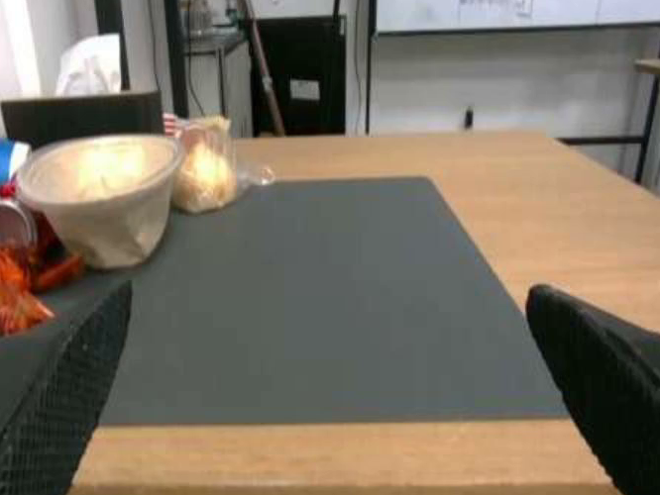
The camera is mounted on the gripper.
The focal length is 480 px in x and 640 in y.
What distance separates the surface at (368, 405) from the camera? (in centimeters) 26.5cm
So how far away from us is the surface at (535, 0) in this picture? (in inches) 101.6in
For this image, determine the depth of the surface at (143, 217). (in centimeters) 39.1cm
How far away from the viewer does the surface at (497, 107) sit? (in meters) 3.019m
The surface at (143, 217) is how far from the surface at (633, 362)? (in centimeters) 36.8cm
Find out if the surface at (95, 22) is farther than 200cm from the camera no
